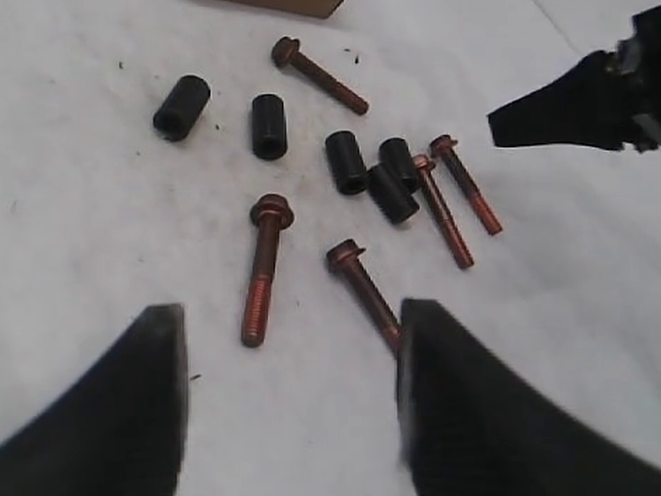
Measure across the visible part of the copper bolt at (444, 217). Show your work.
True span ≈ 7.3 cm
Edges: (419, 154), (465, 269)
Span in the image = √((465 − 419)² + (269 − 154)²) = 124 px
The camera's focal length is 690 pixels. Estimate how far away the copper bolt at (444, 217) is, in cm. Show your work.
Depth = focal length × true span ÷ span in the image = 690 × 7.3 ÷ 124 = 40.6 cm
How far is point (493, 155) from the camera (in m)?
0.520
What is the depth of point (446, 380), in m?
0.090
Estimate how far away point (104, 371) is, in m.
0.092
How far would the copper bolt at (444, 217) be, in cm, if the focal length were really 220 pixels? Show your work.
Depth = focal length × true span ÷ span in the image = 220 × 7.3 ÷ 124 = 13.0 cm
